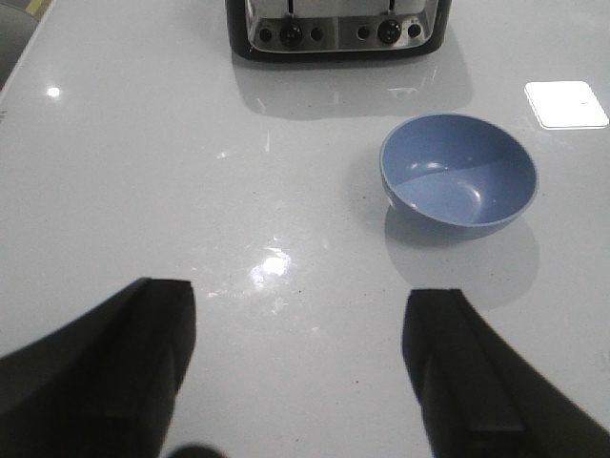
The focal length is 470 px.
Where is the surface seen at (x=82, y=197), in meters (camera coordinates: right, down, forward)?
(-0.222, -0.011, 0.468)

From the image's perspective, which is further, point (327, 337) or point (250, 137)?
point (250, 137)

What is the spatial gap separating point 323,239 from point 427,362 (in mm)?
338

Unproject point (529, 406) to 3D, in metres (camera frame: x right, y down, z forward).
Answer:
(0.035, 0.031, 0.074)

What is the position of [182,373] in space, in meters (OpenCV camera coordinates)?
(-0.028, 0.037, 0.106)

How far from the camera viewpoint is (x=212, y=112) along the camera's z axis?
0.545m

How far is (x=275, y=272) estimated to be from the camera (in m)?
0.411

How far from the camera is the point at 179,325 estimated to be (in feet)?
0.333

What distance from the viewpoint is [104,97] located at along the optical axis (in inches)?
22.15

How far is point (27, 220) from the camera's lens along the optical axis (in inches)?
17.75

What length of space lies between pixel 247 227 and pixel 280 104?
180mm

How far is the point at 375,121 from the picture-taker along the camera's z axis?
1.741 feet

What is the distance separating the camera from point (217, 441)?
0.330 meters

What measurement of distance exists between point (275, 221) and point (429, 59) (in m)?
0.316

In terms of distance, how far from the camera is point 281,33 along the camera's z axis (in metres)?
0.553

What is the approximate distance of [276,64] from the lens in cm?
59.9

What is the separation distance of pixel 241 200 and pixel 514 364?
1.288 ft

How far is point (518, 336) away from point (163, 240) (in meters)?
0.315

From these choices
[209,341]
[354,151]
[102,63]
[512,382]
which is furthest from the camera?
[102,63]

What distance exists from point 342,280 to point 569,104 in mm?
353

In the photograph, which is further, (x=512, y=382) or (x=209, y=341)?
(x=209, y=341)

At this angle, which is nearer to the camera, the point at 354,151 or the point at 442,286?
the point at 442,286

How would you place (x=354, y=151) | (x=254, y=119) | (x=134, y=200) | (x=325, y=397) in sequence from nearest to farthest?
1. (x=325, y=397)
2. (x=134, y=200)
3. (x=354, y=151)
4. (x=254, y=119)
